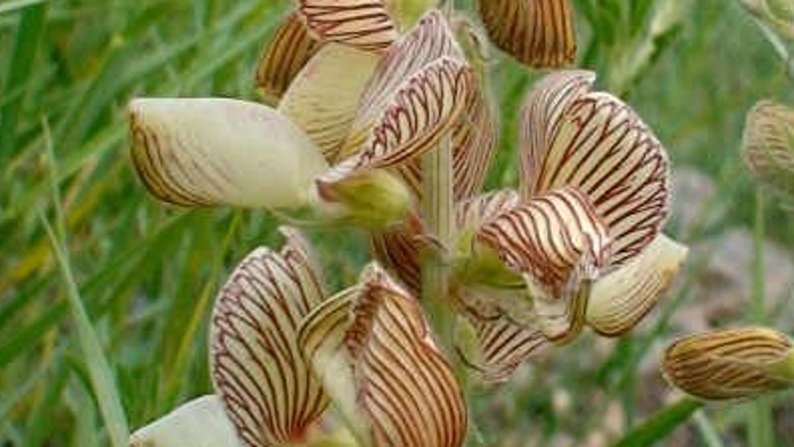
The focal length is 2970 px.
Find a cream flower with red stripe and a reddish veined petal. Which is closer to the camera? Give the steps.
Cream flower with red stripe: pixel (313, 133), depth ≈ 24.6 cm
Reddish veined petal: pixel (404, 389), depth ≈ 21.7 cm
Comparison: 21.7 < 24.6
Closer to the camera: reddish veined petal
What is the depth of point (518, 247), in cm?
22.3
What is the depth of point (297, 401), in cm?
22.9
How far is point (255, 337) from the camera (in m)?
0.229
